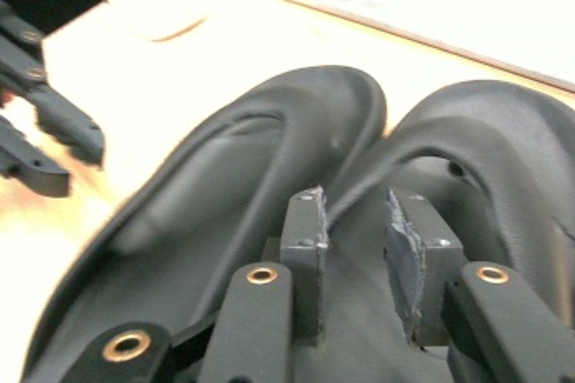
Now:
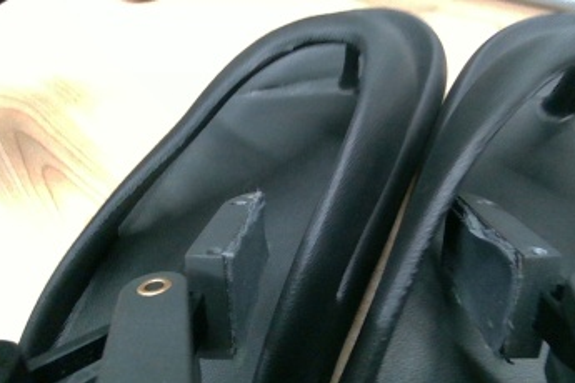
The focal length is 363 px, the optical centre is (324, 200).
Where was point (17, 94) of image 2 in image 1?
hidden
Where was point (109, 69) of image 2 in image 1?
[126, 104]
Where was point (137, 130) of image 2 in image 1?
[141, 162]
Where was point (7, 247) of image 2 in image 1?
[36, 254]
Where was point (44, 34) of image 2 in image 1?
[80, 69]
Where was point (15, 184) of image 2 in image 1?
[46, 202]
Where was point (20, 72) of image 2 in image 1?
hidden
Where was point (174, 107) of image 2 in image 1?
[171, 143]
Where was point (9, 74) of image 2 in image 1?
hidden
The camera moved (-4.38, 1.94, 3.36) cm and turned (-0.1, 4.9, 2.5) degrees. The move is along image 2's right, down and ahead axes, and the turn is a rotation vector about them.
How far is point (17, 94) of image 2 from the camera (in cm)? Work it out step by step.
In image 1: hidden, so can't triangulate
Depth: about 25.5 cm
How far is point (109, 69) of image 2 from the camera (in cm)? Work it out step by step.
In image 1: (126, 104)
Lens distortion: small
With the camera's turn undone = (126, 104) rotated by (0.1, -4.9, -2.5) degrees = (79, 108)
Disparity in y = 108 - 69 = 39 px
Pixels from centre = 108 - 200 = -92 px
Depth = (focal length * move down - pixels from centre * move ahead) / disparity = (363 * 1.94 - (-92) * 3.36) / 39 = (704.22 - (-309.12)) / 39 = 1013.34 / 39 = 26.0 cm
